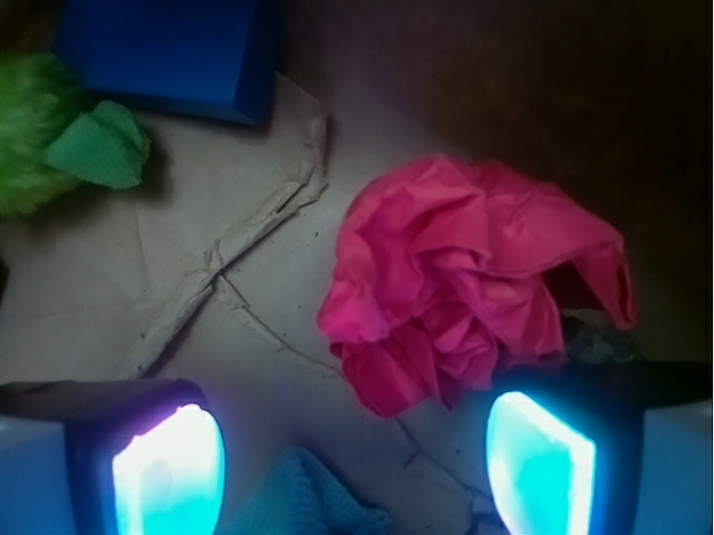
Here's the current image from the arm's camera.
the depth at pixel [122, 303]? No need to be exact. Don't use digits.
Answer: four inches
If I'm looking through this camera, how far away is pixel [46, 39]? No need to be exact. Don't use digits.
Answer: four inches
Tell me how far into the scene pixel [602, 186] sits, measured from the camera. No need to be exact. Don't use digits.
Answer: three inches
What is the distance between the camera and pixel [222, 303]? No need to be exact. Don't use digits.
Answer: four inches
